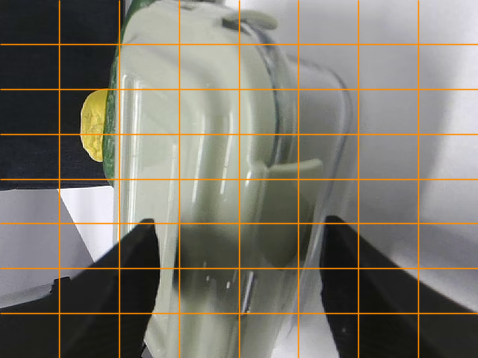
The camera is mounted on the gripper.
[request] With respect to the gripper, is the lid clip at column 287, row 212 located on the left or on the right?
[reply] right
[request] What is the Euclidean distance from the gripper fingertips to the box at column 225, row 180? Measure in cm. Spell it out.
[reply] three centimetres
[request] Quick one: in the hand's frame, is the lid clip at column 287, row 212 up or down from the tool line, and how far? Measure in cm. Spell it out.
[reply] up two centimetres
